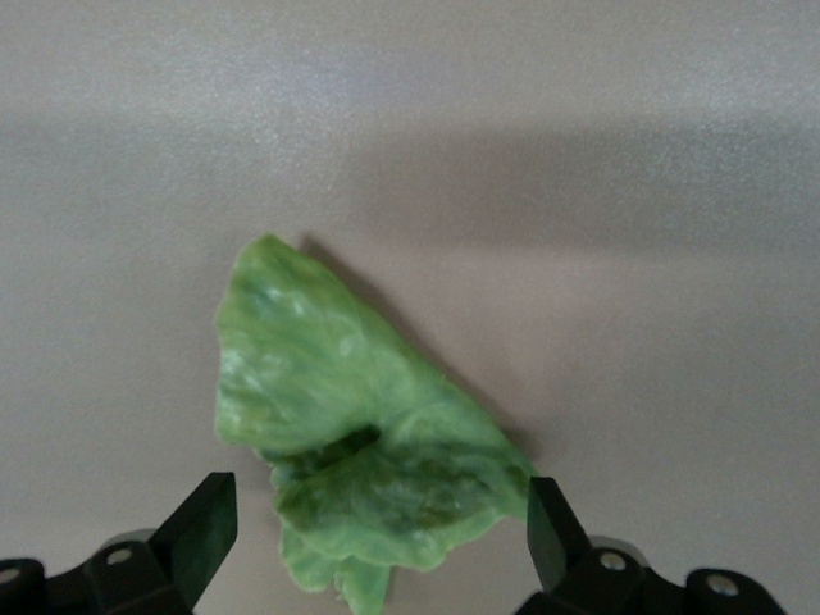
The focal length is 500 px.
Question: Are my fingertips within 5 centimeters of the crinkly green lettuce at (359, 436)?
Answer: yes

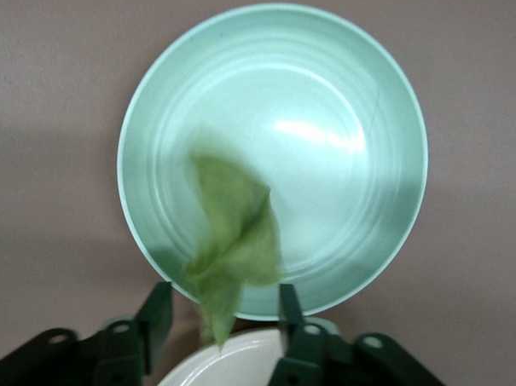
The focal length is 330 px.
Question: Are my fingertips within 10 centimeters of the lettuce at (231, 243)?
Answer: yes

